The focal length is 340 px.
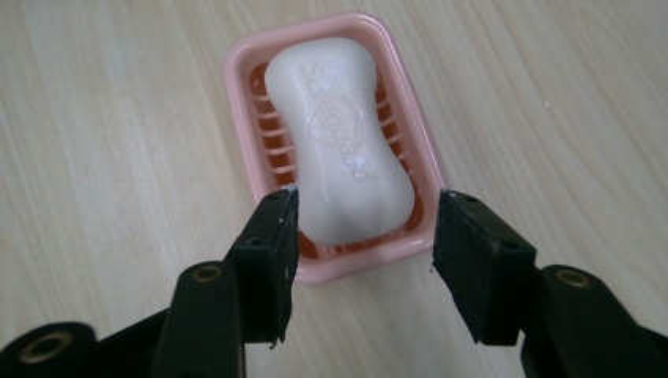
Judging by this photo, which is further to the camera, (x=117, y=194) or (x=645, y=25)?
(x=645, y=25)

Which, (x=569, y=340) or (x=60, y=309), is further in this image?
(x=60, y=309)

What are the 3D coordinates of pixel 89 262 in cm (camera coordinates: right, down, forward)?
(-12.3, 3.7, 17.2)

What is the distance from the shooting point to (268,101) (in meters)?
0.162

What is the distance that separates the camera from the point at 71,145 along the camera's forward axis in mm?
184

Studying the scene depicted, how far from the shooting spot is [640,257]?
184 mm

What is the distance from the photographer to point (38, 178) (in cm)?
17.9

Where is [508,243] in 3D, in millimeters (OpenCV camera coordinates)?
(36, 11, 70)

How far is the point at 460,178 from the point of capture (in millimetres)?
188

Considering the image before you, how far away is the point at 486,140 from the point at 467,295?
137mm

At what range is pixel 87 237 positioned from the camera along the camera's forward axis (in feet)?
0.571

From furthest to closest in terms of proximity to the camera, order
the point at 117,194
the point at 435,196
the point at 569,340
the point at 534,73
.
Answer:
the point at 534,73 > the point at 117,194 > the point at 435,196 > the point at 569,340

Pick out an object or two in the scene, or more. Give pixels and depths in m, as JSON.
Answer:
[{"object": "pink slotted dish", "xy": [244, 77], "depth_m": 0.161}]

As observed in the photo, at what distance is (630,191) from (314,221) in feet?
0.601

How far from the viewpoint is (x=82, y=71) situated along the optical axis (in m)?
0.193

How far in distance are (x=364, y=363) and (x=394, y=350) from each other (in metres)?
0.016

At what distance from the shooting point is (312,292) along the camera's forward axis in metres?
0.173

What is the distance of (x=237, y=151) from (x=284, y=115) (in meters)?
0.048
